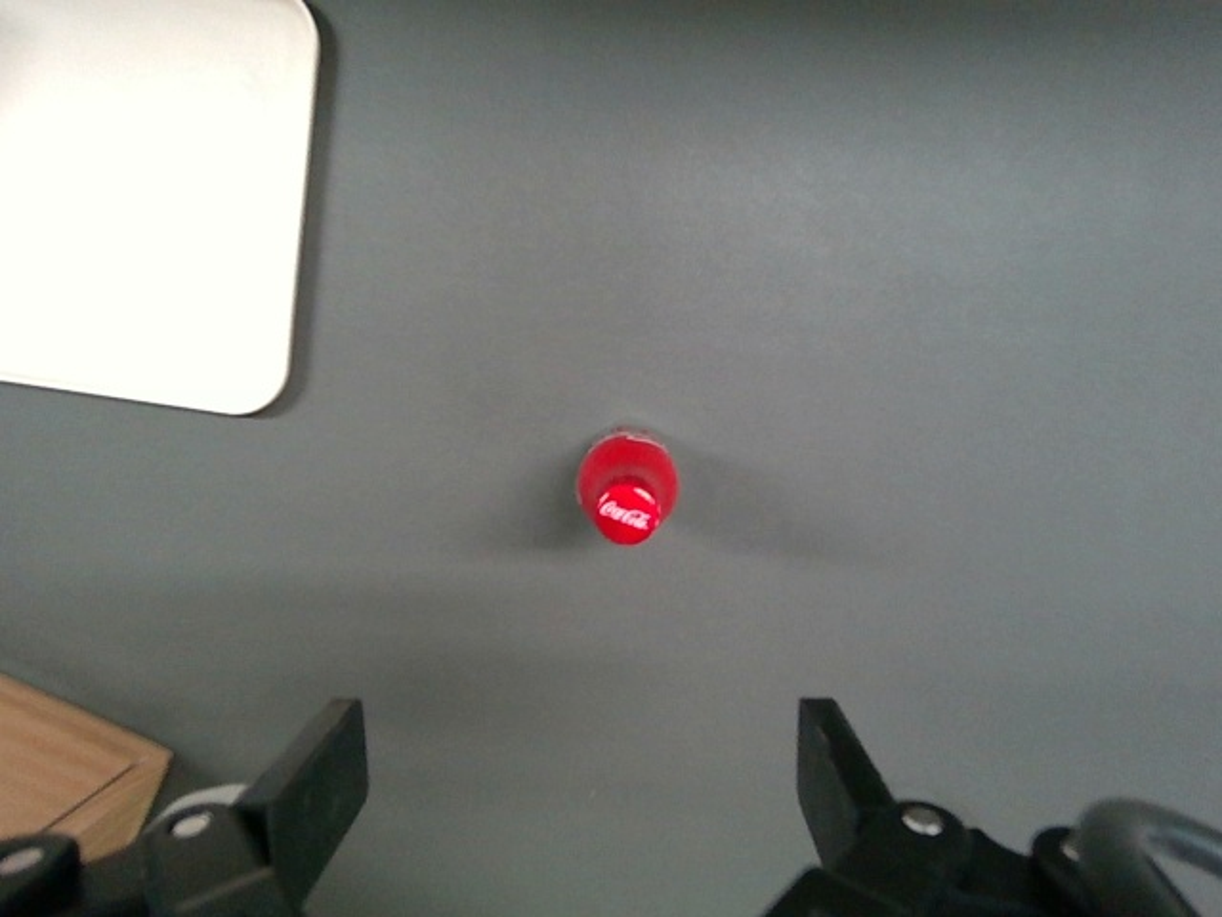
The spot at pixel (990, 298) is 0.0 centimetres above the work surface.
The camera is 47.8 centimetres above the work surface.
